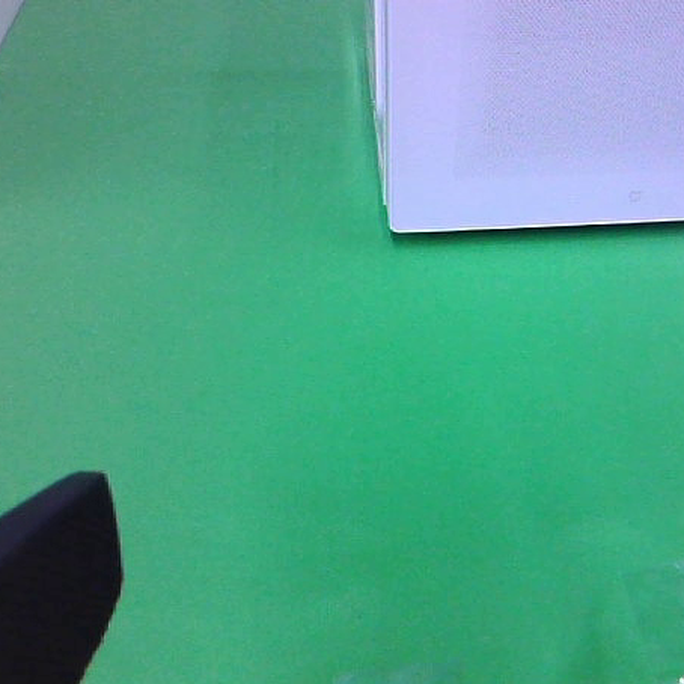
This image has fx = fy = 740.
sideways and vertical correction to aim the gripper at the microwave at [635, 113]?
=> Right 5.9 inches / up 1.2 inches
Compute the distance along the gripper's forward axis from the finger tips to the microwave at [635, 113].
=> About 16.5 inches
